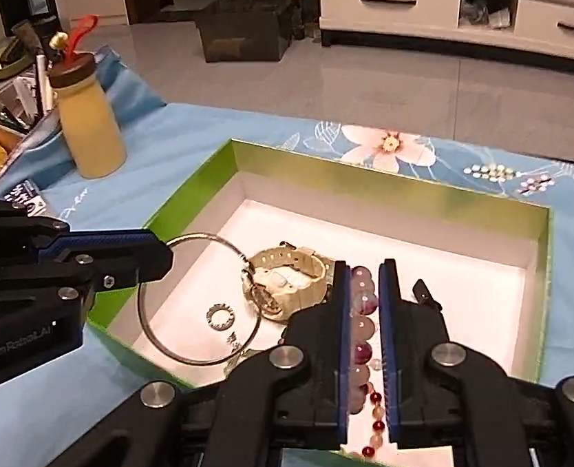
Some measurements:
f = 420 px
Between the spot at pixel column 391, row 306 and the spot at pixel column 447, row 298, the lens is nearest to the spot at pixel column 391, row 306.
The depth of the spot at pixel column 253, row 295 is 31.2 cm.
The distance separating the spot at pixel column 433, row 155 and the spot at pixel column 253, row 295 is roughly 26.1 cm.
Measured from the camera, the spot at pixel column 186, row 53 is 193.2 cm away.
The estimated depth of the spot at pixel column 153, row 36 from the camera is 222.7 cm.
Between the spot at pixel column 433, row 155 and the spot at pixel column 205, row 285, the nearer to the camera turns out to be the spot at pixel column 205, row 285.
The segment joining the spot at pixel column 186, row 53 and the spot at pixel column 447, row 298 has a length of 197.2 cm.
